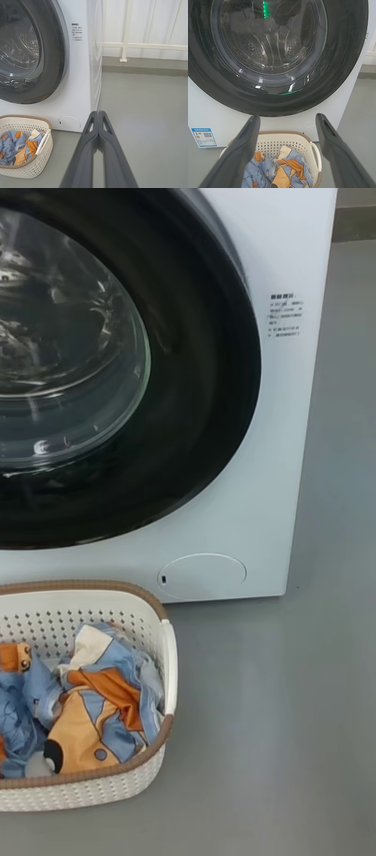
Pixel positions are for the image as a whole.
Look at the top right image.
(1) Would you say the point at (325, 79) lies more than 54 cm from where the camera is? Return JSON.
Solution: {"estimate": false}
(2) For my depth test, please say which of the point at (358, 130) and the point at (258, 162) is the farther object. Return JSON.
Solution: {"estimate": "point at (358, 130)"}
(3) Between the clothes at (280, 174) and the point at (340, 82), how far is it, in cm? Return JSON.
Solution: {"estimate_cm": 33.8}
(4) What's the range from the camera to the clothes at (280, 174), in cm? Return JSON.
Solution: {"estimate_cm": 44.2}
